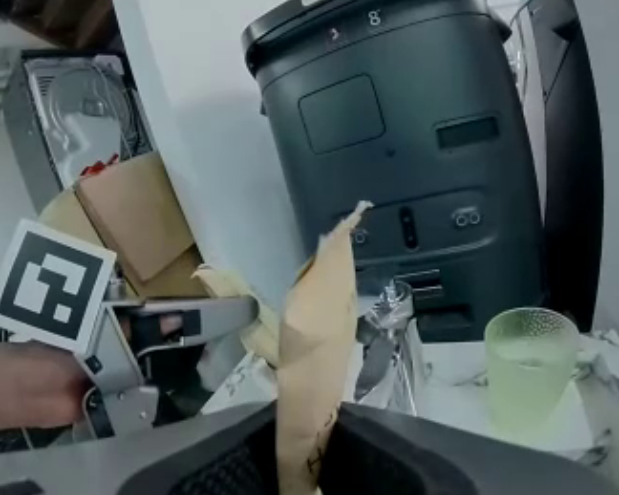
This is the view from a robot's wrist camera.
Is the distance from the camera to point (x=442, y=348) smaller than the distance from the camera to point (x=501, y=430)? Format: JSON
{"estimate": false}
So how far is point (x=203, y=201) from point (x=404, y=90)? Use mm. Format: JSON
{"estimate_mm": 483}
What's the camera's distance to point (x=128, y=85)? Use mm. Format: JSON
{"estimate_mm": 1324}
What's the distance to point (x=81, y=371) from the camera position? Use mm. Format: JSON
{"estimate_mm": 150}
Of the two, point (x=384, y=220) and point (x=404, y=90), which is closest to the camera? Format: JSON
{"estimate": "point (x=404, y=90)"}
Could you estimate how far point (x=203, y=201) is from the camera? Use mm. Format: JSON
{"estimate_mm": 644}
